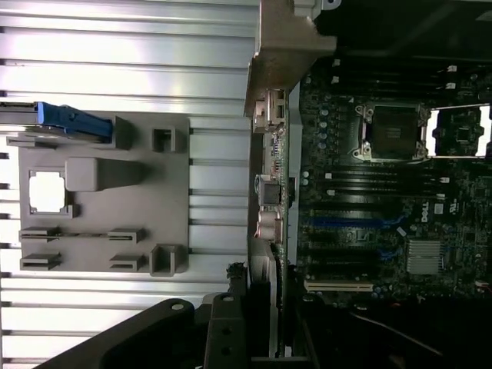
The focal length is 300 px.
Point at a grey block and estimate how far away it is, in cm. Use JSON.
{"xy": [167, 257], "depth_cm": 38.4}
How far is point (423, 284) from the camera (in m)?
0.397
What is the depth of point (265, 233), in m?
0.143
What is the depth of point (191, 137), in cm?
39.4
